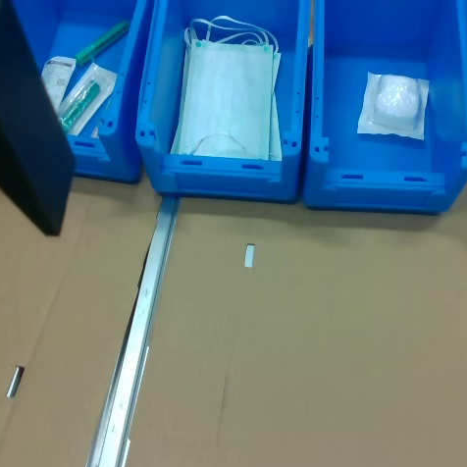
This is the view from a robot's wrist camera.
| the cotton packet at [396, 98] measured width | 6.6 cm |
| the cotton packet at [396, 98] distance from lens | 65.3 cm |
